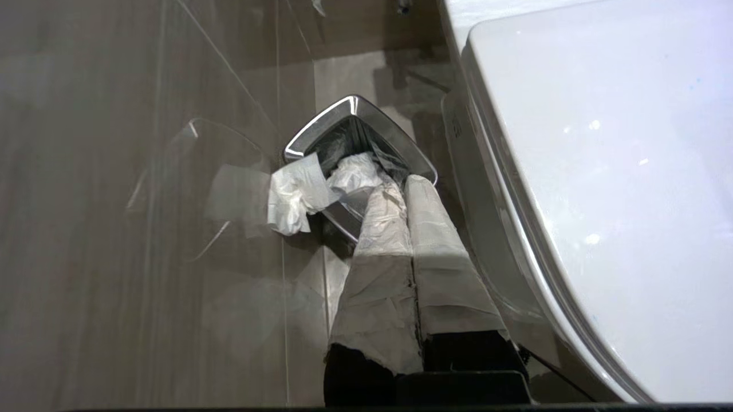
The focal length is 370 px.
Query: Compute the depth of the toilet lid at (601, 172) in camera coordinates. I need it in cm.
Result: The toilet lid at (601, 172) sits about 37.3 centimetres away.
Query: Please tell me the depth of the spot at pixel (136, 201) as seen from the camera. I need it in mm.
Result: Roughly 267 millimetres from the viewpoint.
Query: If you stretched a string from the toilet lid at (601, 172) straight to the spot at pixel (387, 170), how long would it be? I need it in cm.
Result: Close to 38.3 centimetres.
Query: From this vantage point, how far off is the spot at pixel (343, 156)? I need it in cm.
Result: I'd estimate 74.7 centimetres.
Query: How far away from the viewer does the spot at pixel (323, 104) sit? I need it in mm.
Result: Close to 1004 millimetres.
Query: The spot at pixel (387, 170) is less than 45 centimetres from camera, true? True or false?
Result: False
